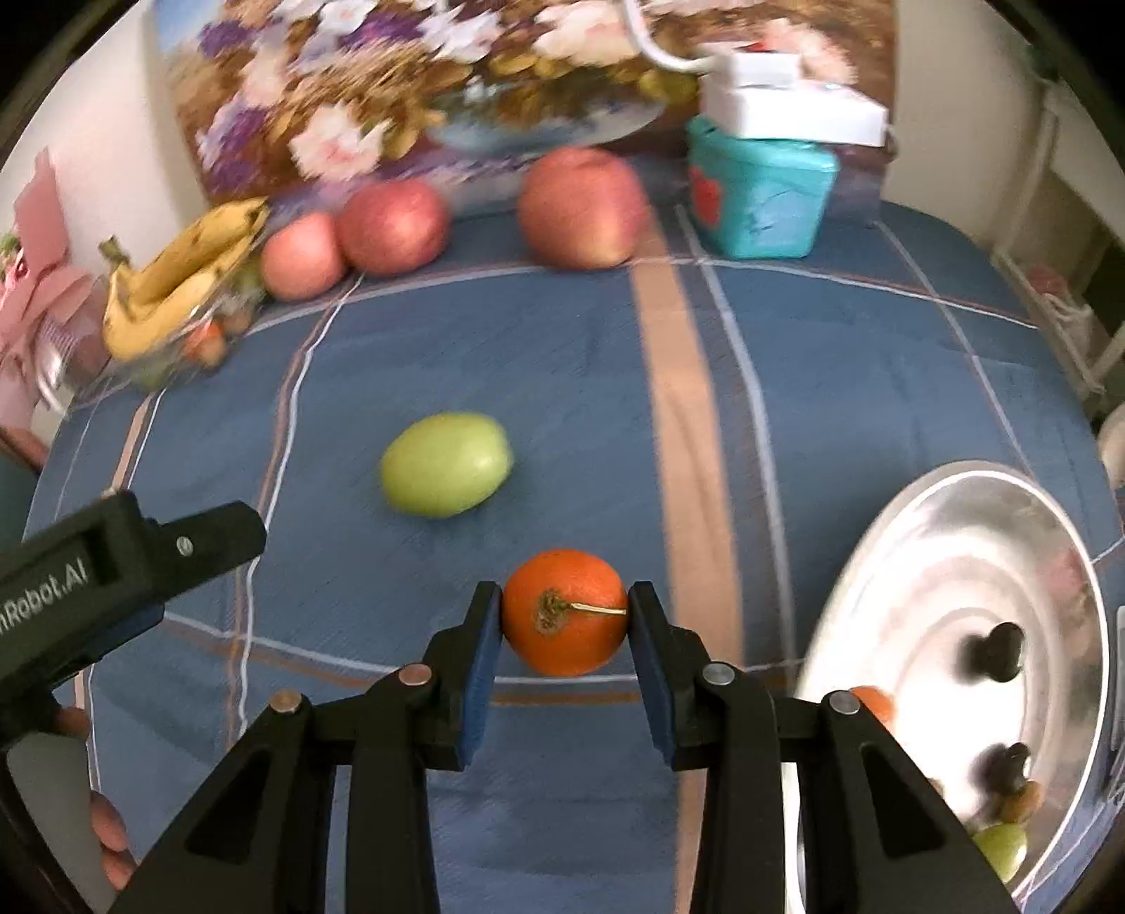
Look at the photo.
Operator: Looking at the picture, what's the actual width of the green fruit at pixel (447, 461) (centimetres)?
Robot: 5.1 cm
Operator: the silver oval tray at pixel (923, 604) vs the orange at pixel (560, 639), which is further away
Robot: the silver oval tray
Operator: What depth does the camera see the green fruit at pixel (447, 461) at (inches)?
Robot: 5.9 in
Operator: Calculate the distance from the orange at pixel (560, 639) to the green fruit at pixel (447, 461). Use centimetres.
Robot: 7.7 cm
